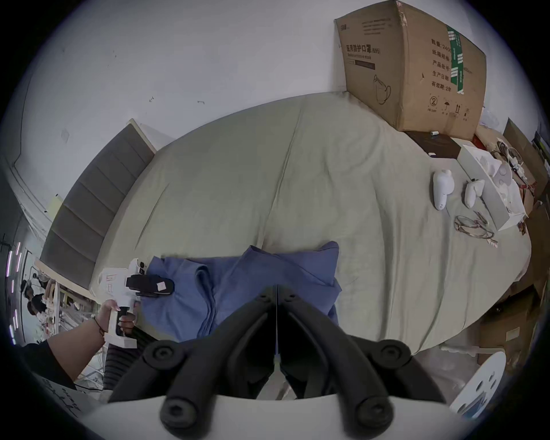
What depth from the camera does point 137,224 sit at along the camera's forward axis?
1.634ft

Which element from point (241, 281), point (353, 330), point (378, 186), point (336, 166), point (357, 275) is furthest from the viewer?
point (336, 166)

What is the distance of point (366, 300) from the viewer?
204 mm

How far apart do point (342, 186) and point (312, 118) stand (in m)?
0.400

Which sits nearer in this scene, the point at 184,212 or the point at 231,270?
the point at 231,270

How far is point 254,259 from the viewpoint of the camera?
0.891ft

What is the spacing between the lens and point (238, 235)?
1.085 feet

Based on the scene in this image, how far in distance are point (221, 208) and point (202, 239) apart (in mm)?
88

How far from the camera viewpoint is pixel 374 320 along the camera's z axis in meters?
0.183

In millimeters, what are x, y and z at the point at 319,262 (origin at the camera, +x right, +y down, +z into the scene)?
(70, 66, 242)

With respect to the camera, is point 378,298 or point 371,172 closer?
point 378,298

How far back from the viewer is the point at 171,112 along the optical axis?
829 mm

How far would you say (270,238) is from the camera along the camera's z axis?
30.8cm

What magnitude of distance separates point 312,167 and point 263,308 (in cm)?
37.2

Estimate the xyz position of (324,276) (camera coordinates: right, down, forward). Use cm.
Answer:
(7.4, 8.5, 23.0)

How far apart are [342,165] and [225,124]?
0.726 meters

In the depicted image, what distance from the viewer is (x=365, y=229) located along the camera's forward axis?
267 millimetres

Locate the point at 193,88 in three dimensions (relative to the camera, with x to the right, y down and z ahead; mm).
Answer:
(-515, -834, 725)

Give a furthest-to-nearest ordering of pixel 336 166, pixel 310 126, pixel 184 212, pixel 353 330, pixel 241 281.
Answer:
pixel 310 126 > pixel 184 212 > pixel 336 166 > pixel 241 281 > pixel 353 330

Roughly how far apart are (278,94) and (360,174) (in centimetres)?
83.9

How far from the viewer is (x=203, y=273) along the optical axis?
279 mm

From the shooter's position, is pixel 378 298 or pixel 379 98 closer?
pixel 378 298

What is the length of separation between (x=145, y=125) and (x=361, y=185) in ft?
4.829
